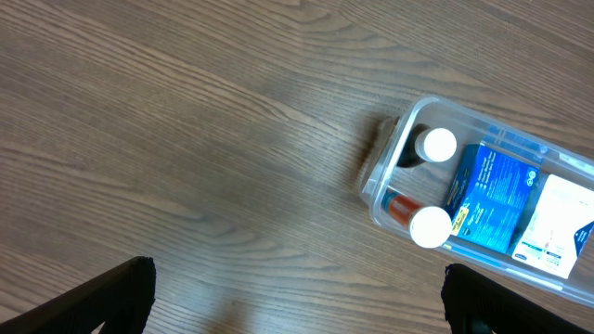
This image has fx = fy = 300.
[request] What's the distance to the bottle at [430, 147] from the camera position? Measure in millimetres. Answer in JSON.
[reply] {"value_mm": 260}
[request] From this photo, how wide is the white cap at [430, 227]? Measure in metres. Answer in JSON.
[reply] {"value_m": 0.034}
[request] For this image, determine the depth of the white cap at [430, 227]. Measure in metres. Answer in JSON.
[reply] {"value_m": 0.240}
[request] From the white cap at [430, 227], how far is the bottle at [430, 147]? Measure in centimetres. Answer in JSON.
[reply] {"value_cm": 6.9}
